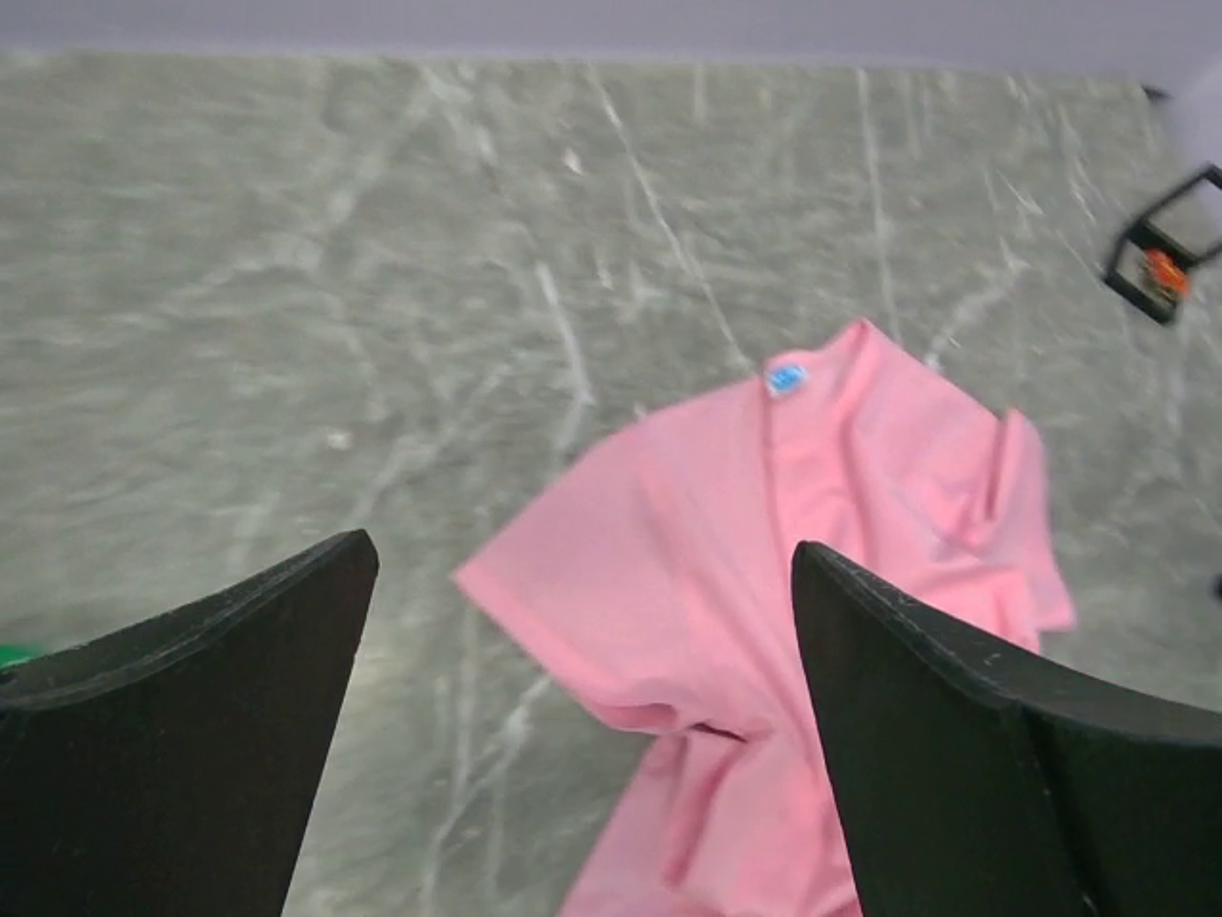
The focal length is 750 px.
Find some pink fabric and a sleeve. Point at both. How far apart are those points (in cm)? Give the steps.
Pink fabric: at (638, 577), depth ≈ 43.0 cm
Sleeve: at (579, 577), depth ≈ 42.2 cm
Offset across the image ≈ 3.4 cm
Depth offset = 43.0 - 42.2 = 0.8 cm
Straight-line distance = √(offset across the image² + depth offset²) = √(3.4² + 0.8²) = 3.5 cm
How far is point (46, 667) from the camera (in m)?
0.08
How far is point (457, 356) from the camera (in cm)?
44.7
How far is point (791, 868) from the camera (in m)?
0.40
